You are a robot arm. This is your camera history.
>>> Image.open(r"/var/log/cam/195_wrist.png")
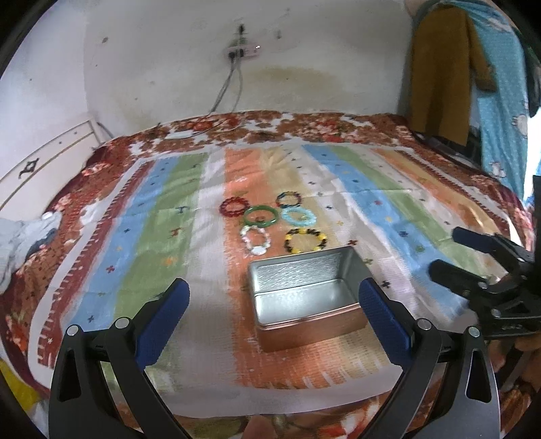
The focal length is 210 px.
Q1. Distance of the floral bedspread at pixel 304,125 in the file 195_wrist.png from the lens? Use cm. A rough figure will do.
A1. Approx. 99cm.

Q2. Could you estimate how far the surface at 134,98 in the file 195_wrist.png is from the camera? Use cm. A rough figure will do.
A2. Approx. 82cm.

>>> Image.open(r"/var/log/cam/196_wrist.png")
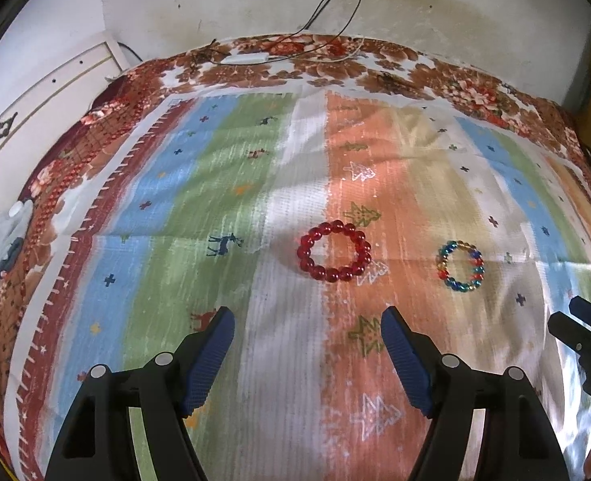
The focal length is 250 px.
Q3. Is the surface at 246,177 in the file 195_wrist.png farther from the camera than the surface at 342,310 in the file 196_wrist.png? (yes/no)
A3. Yes.

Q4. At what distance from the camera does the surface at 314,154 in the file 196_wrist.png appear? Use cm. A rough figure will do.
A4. Approx. 33cm.

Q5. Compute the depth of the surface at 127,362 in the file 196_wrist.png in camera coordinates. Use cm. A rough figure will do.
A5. Approx. 17cm.

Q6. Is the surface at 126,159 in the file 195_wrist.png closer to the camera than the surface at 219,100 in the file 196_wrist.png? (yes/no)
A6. No.

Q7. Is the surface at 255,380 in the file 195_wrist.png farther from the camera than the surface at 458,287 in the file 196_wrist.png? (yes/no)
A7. No.

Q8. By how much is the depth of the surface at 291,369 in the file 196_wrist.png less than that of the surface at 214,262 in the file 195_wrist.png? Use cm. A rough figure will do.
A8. 15cm.

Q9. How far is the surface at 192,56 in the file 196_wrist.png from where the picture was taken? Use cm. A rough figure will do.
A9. Approx. 62cm.

